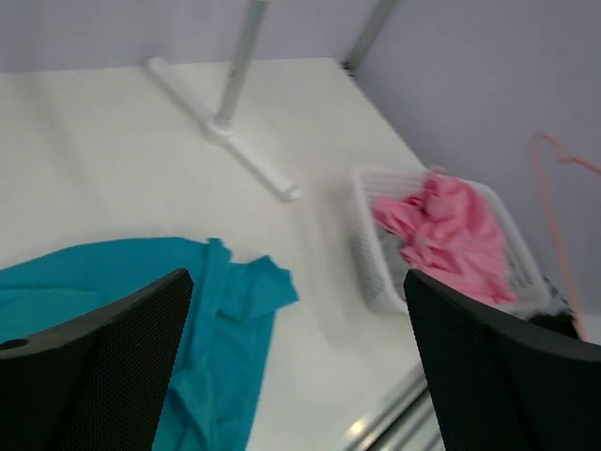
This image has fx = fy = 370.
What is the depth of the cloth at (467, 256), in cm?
58.6
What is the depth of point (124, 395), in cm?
9.1
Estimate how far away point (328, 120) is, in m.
0.81
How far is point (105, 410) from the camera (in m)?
0.08
